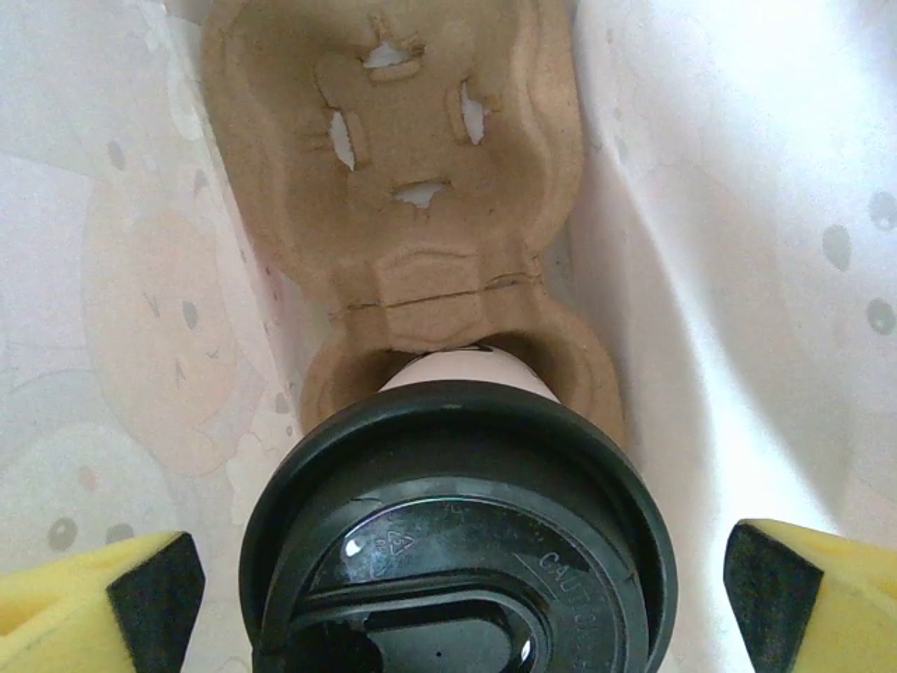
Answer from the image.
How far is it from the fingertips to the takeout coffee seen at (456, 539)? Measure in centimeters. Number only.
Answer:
0.6
